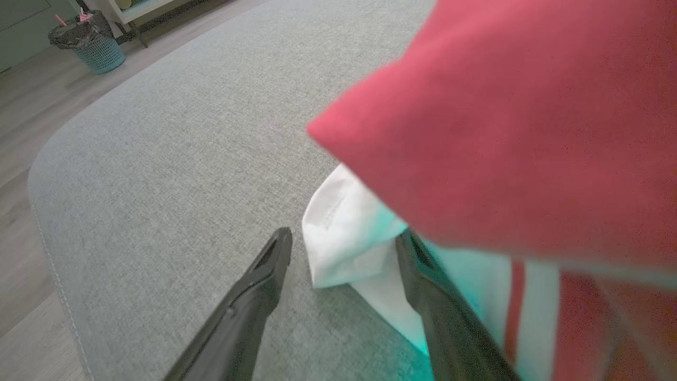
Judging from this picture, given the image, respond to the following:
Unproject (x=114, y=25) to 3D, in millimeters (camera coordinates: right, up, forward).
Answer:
(-1367, 1006, 1501)

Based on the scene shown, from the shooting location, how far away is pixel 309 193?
4.83 inches

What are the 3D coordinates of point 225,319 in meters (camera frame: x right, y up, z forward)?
(-0.029, -0.032, 0.065)

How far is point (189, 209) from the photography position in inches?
5.36

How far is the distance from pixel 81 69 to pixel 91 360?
2.109 m

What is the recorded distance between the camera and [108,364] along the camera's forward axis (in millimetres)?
107

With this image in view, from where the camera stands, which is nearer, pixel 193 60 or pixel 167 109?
pixel 167 109

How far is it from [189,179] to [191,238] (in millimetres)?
41

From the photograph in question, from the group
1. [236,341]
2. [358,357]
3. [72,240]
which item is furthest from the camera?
[72,240]

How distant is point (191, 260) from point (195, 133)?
95mm

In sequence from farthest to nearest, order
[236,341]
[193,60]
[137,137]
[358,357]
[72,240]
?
[193,60]
[137,137]
[72,240]
[358,357]
[236,341]

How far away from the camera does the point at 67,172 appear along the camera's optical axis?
0.635 ft

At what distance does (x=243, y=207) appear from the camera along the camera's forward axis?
12.8cm

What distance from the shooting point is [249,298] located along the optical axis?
72mm

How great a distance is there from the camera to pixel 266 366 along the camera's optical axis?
0.088 meters

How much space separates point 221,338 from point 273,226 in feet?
0.196

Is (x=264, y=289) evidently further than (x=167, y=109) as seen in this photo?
No

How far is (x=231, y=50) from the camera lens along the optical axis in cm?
24.9

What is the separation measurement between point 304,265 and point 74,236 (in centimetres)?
15.0

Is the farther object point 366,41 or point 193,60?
point 193,60

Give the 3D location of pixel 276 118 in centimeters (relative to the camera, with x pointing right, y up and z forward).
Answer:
(-4.0, 4.5, 16.3)

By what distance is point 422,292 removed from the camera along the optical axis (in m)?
0.073

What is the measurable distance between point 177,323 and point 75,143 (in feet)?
0.725
